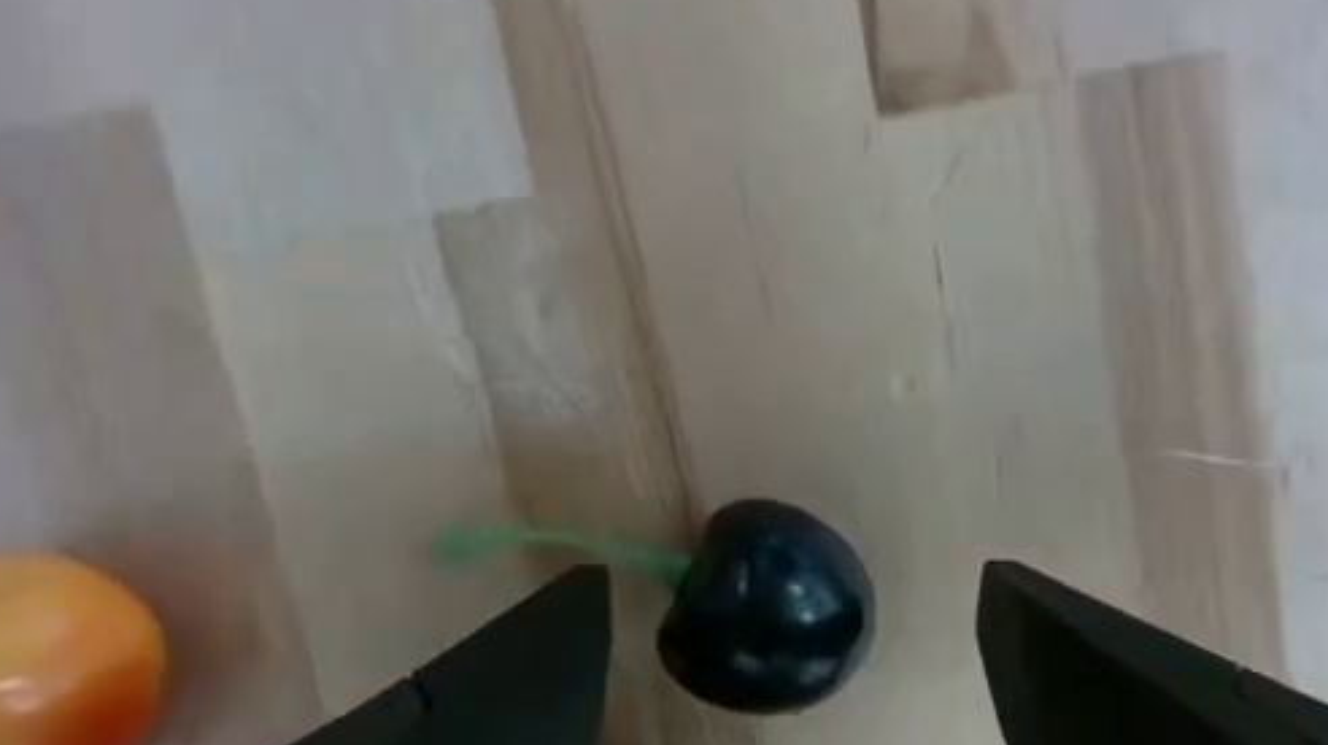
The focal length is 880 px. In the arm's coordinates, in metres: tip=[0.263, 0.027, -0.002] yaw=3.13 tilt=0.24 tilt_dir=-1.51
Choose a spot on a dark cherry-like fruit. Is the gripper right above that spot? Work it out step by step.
Dark cherry-like fruit: pixel (767, 608)
Going straight down, the gripper lands at: (813, 613)
Gap right in the image ~ -0.006 m
Gap up in the image ~ 0.003 m
Image right, in the arm's axes = (cos(yaw), sin(yaw)) = (cos(3.13), sin(3.13)) = (-1.000, 0.012)
Image up, in the arm's axes = (-sin(yaw), cos(yaw)) = (-0.012, -1.000)
Move = gap right * image right + gap up * image up = -0.006 * (-1.000, 0.012) + 0.003 * (-0.012, -1.000) = (0.006, -0.003) m
Goal = tip + move = (0.263, 0.027) + (0.006, -0.003) = (0.269, 0.024) m
Distance to move = sqrt(0.006**2 + (-0.003)**2) = 0.007 m
Lined up (within 0.02 m)? 0.007 < 0.02, so yes
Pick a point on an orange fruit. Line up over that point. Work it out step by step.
Orange fruit: pixel (6, 668)
Going straight down, the gripper lands at: (813, 613)
Gap right in the image ~ -0.087 m
Gap up in the image ~ -0.002 m
Image right, in the arm's axes = (cos(yaw), sin(yaw)) = (cos(3.13), sin(3.13)) = (-1.000, 0.012)
Image up, in the arm's axes = (-sin(yaw), cos(yaw)) = (-0.012, -1.000)
Move = gap right * image right + gap up * image up = -0.087 * (-1.000, 0.012) + (-0.002) * (-0.012, -1.000) = (0.087, 0.001) m
Goal = tip + move = (0.263, 0.027) + (0.087, 0.001) = (0.350, 0.028) m
Distance to move = sqrt(0.087**2 + 0.001**2) = 0.087 m
Lined up to begin with (within 0.02 m)? 0.087 >= 0.02, so no
